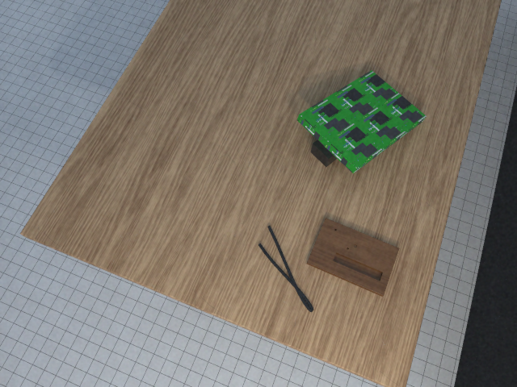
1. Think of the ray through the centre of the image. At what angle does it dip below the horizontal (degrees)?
67°
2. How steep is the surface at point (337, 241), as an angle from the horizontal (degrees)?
0°
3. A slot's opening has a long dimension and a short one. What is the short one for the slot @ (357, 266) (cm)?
2.0cm
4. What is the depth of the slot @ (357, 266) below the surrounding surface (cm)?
0.9cm
